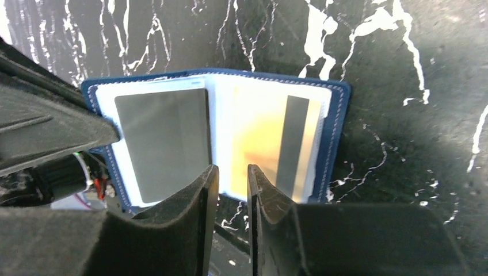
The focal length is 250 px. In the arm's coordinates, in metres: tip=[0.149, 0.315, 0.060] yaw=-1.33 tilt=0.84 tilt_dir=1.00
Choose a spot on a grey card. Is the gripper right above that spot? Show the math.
Grey card: pixel (164, 141)
Going straight down, the gripper lands at: (255, 157)
Error right in the picture ≈ -0.041 m
Error up in the picture ≈ 0.015 m
Picture right, in the arm's axes = (cos(yaw), sin(yaw)) = (cos(-1.33), sin(-1.33)) = (0.238, -0.971)
Picture up, in the arm's axes = (-sin(yaw), cos(yaw)) = (0.971, 0.238)
Move = error right · picture right + error up · picture up = -0.041 · (0.238, -0.971) + 0.015 · (0.971, 0.238) = (0.005, 0.043) m
New position = tip + move = (0.149, 0.315) + (0.005, 0.043) = (0.154, 0.358) m
Distance to move = √(0.005² + 0.043²) = 0.043 m
Lined up (within 0.02 m)? 0.043 ≥ 0.02, so no
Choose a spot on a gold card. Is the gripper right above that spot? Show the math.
Gold card: pixel (259, 144)
Going straight down, the gripper lands at: (255, 157)
Error right in the picture ≈ 0.003 m
Error up in the picture ≈ 0.011 m
Picture right, in the arm's axes = (cos(yaw), sin(yaw)) = (cos(-1.33), sin(-1.33)) = (0.238, -0.971)
Picture up, in the arm's axes = (-sin(yaw), cos(yaw)) = (0.971, 0.238)
Move = error right · picture right + error up · picture up = 0.003 · (0.238, -0.971) + 0.011 · (0.971, 0.238) = (0.011, 0.000) m
New position = tip + move = (0.149, 0.315) + (0.011, 0.000) = (0.160, 0.315) m
Distance to move = √(0.011² + 0.000²) = 0.011 m
Lined up (within 0.02 m)? 0.011 < 0.02, so yes
